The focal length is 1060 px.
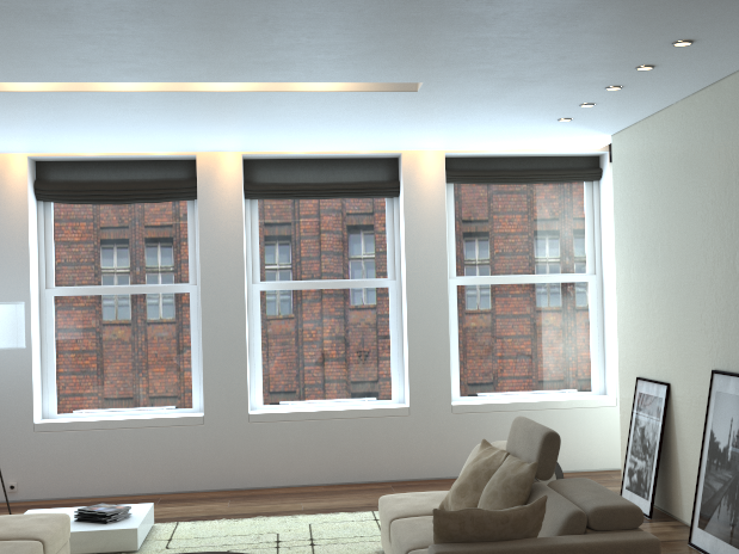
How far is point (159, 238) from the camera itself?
9.89 metres

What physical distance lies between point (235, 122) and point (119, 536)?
3039 millimetres

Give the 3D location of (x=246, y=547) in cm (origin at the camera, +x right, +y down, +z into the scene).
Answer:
(-82, 182, 716)

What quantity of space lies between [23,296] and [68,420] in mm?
1155

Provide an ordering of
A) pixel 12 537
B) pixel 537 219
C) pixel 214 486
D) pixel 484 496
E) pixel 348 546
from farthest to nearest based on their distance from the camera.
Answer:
1. pixel 537 219
2. pixel 214 486
3. pixel 348 546
4. pixel 12 537
5. pixel 484 496

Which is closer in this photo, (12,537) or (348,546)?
(12,537)

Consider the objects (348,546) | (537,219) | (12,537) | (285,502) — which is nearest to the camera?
(12,537)

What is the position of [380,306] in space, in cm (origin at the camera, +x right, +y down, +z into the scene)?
(10, 28, 1000)

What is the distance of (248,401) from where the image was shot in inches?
378

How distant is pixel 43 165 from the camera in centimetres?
974

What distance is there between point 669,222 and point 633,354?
1334mm

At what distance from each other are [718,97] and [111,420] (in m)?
5.81

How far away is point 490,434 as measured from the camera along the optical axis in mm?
9720

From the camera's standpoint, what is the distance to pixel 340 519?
7.93m

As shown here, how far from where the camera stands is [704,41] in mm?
5610

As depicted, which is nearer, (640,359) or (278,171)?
(640,359)

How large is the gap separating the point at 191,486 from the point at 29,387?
1.65m

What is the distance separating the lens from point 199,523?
800cm

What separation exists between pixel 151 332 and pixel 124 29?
16.4 feet

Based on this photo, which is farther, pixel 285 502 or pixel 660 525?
pixel 285 502

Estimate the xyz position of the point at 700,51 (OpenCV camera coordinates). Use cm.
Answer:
(186, -126, 586)

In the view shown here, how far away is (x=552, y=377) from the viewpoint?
1011 centimetres

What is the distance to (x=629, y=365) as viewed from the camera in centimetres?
854
